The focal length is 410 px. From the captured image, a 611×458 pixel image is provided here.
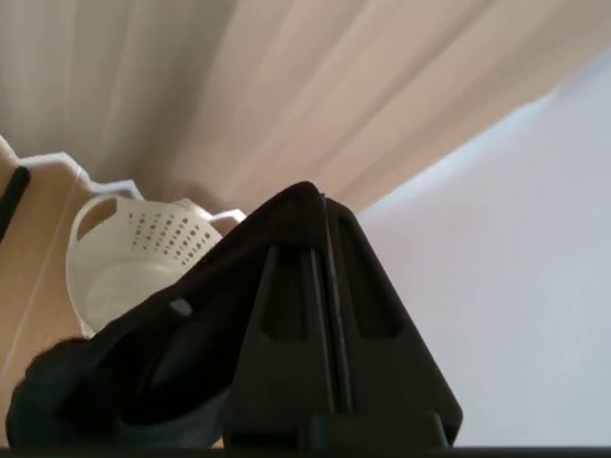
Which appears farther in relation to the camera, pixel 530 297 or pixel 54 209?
pixel 54 209

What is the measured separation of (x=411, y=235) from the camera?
1.095 m

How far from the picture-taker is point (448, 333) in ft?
2.955

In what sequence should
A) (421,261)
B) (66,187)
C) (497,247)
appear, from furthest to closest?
1. (66,187)
2. (421,261)
3. (497,247)

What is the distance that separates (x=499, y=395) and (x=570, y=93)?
0.584 m

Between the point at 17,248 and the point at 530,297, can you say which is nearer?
the point at 530,297

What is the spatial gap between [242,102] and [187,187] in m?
0.442

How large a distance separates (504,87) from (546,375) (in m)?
0.551

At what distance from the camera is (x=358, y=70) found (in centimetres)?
82.8

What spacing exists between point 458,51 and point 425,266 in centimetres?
48.5

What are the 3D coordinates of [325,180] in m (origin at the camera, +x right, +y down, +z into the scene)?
(0.056, -0.140, 1.187)

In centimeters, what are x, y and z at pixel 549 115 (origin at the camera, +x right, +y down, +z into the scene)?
(48.3, -22.6, 83.5)

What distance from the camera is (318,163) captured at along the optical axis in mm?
1119

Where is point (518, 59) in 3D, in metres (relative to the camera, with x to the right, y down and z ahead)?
(0.403, -0.321, 0.793)

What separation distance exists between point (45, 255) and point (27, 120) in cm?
37.2

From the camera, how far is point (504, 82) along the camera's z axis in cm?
83.9

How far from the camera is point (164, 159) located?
1.130 meters

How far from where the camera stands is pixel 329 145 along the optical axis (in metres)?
1.047

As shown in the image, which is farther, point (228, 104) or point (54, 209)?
point (54, 209)

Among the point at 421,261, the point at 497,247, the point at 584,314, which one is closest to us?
the point at 584,314

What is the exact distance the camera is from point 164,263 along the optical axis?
1235mm

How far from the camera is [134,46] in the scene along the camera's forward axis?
799 mm

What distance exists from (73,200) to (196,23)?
0.753m
